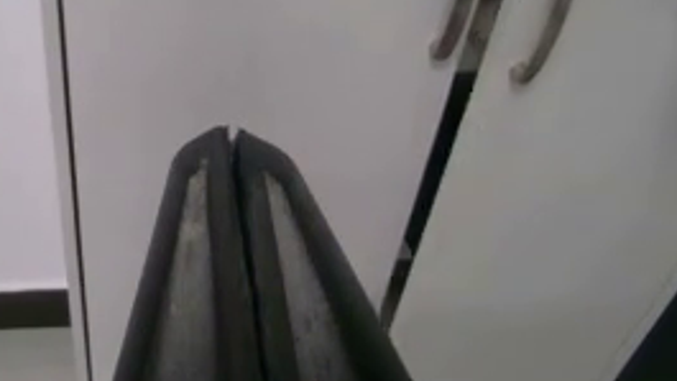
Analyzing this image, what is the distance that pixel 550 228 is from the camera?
24.87 inches

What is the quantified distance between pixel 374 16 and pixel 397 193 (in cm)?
14.4

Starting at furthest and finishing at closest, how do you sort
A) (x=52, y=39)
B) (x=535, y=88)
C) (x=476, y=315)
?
(x=476, y=315)
(x=535, y=88)
(x=52, y=39)

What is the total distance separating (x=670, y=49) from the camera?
53.5 cm

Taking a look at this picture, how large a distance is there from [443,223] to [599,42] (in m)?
0.157

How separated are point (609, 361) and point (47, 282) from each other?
579mm

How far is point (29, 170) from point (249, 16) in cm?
45.5

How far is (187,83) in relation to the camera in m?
0.456

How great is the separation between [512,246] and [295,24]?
269 mm

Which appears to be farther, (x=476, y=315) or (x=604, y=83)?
(x=476, y=315)

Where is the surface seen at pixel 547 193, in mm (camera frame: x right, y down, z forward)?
(135, 2, 601)

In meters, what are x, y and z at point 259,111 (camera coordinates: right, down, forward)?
(-0.047, -0.046, 0.486)

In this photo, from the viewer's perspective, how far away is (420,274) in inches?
25.14

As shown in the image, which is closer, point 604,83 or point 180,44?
point 180,44

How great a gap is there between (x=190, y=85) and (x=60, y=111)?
0.073 m

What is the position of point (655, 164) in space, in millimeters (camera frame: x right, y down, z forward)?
(202, -17, 605)

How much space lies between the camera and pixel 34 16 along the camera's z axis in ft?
2.242

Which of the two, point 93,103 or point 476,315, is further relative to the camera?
point 476,315

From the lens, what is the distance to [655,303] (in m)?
0.721

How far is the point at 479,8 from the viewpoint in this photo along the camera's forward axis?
18.91 inches

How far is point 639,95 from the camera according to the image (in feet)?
1.819

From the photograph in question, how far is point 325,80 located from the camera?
48.4 centimetres

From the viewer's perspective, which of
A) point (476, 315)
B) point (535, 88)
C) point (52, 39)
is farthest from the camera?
point (476, 315)
